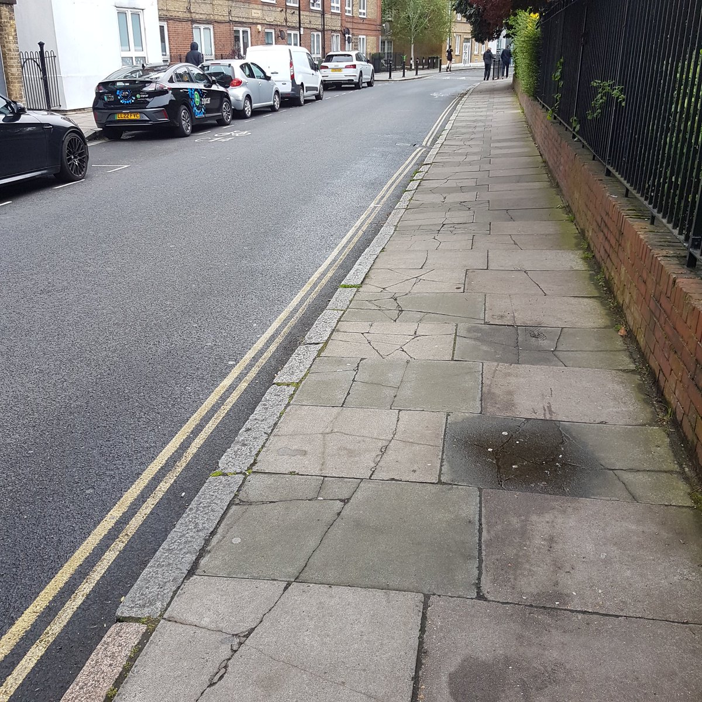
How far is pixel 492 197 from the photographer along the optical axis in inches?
388

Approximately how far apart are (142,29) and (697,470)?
93.1 feet

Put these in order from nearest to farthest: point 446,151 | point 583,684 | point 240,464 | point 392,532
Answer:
point 583,684
point 392,532
point 240,464
point 446,151

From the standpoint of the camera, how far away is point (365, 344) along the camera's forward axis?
16.5ft

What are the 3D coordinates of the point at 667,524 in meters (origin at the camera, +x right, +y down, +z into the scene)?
(1.33, 0.73, 3.01)

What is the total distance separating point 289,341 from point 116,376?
49.8 inches

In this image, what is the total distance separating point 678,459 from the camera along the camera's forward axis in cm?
348

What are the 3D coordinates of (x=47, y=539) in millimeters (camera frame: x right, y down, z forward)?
(-1322, 818, 3119)

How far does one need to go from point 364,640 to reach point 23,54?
80.3 feet

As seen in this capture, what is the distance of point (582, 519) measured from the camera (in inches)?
121

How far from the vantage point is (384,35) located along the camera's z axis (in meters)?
62.2

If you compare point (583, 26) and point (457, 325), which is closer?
point (457, 325)

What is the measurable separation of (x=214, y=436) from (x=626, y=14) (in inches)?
203

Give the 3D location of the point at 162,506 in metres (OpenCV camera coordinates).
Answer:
(-0.88, 0.73, 3.35)

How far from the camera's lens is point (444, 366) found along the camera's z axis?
4609mm

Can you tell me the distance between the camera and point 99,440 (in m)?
3.89

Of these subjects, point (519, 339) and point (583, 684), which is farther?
point (519, 339)

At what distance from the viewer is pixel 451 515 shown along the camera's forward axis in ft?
10.2

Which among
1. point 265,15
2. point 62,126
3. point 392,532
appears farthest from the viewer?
point 265,15

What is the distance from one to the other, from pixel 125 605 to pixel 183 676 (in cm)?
47

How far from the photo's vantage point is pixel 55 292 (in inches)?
248

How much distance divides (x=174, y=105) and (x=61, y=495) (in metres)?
14.7

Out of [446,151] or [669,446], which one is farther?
[446,151]
